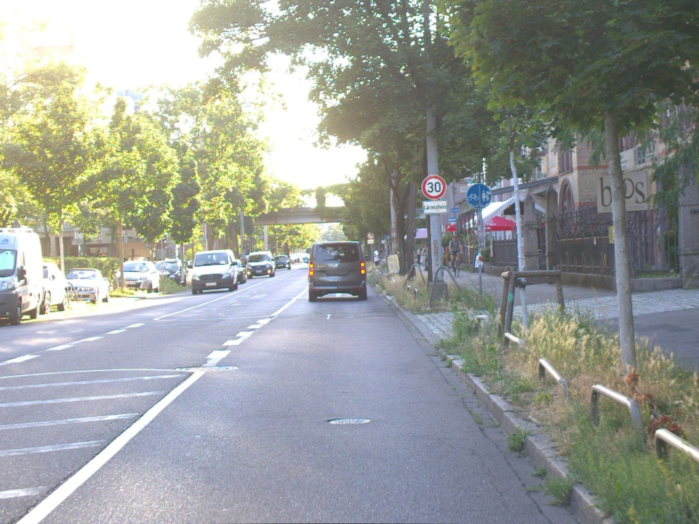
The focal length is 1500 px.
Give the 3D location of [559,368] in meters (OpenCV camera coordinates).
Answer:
(1.93, 0.97, 13.77)

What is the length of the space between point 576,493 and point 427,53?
26450 millimetres

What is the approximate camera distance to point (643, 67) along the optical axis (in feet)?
32.6

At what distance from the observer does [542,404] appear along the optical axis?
12.7 meters

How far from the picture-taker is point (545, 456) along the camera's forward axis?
1022 cm

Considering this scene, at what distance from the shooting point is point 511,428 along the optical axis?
12.5 meters

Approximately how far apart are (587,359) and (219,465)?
564cm

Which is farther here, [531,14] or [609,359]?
[609,359]

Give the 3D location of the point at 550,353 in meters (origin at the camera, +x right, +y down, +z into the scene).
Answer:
(2.02, 0.91, 15.07)

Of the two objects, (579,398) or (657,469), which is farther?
(579,398)

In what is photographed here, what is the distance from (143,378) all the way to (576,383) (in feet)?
21.2

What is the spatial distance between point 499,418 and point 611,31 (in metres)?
3.87

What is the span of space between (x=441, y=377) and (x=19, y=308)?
74.4 feet

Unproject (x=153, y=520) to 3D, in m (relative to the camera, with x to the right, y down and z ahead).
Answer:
(-1.11, 1.46, 8.49)

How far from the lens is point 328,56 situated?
143 ft

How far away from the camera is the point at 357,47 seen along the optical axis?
35335 millimetres

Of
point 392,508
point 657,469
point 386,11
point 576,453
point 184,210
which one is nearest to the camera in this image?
point 657,469

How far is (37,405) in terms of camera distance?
588 inches

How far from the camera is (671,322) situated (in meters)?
23.9

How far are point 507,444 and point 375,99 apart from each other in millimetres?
24176

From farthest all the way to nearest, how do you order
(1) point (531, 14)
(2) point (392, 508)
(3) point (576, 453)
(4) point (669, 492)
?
(1) point (531, 14)
(3) point (576, 453)
(2) point (392, 508)
(4) point (669, 492)

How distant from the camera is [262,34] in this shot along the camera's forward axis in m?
37.3

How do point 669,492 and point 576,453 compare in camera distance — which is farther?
point 576,453
